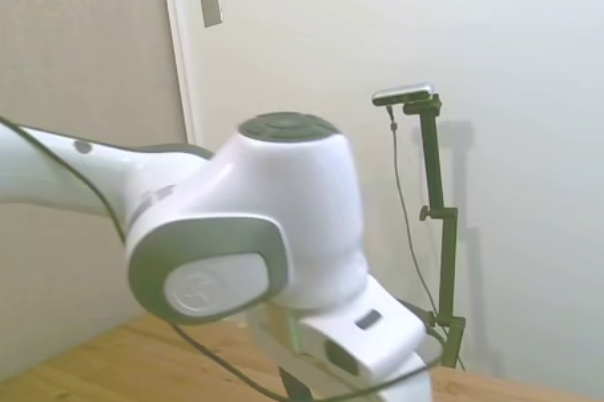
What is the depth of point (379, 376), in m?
0.363
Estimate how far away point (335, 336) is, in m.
0.384
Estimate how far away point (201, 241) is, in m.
0.334
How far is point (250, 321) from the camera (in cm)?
52.1
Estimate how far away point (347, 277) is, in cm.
38.0
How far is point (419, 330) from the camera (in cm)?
38.4
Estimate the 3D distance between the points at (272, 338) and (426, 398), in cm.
15.8
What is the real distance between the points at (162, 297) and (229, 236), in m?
0.063
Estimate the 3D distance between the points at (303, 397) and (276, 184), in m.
0.278
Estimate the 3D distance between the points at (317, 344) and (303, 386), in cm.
14.7
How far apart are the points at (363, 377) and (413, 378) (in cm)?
3.9
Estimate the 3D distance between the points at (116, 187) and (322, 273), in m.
0.188
